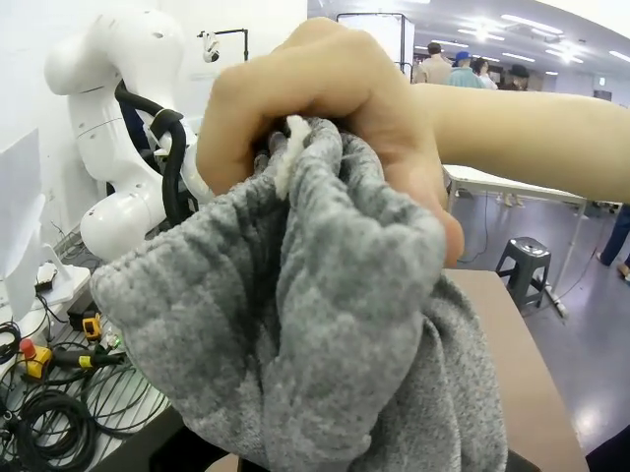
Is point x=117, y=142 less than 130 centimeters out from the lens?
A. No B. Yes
B
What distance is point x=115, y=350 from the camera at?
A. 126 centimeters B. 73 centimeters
B
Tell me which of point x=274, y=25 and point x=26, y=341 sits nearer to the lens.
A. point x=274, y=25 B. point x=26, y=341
B
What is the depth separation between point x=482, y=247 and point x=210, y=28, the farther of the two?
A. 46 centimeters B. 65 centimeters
A
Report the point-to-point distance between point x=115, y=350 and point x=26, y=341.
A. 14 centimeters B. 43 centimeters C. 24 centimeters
C
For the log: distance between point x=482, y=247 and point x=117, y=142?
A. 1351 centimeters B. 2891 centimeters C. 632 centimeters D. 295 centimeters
D
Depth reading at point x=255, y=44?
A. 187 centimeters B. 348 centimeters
B
